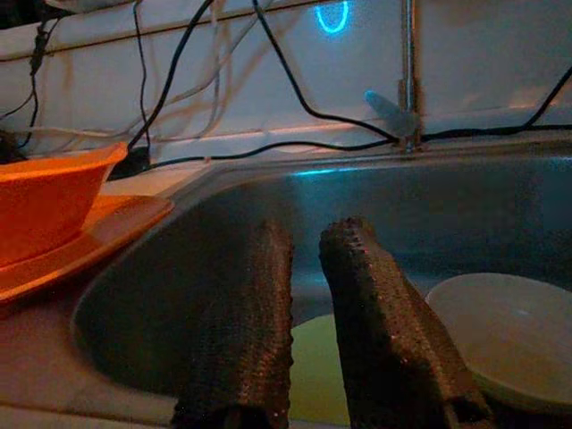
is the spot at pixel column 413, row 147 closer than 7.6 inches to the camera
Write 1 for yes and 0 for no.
0
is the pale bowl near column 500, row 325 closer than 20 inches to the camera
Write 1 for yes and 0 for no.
1
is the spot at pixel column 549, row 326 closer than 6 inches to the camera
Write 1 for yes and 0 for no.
0
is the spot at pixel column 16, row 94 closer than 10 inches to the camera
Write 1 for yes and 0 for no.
0
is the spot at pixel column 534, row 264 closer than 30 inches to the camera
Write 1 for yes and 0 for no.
1
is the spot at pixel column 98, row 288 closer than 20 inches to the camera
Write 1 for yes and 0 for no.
1
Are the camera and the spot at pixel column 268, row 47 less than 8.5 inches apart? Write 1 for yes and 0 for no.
0
